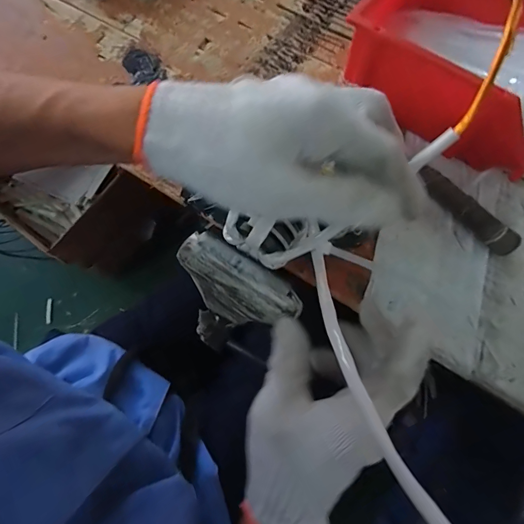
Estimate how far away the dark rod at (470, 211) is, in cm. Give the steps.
Endpoints: (419, 173), (515, 250)
Actual size ~ 14.1 cm
Apparent size = sqrt((515 - 419)**2 + (250 - 173)**2) = 123 px
Focal length ~ 360 px
Distance from the camera = focal length * actual size / apparent size = 360 * 14.1 / 123 = 41.3 cm
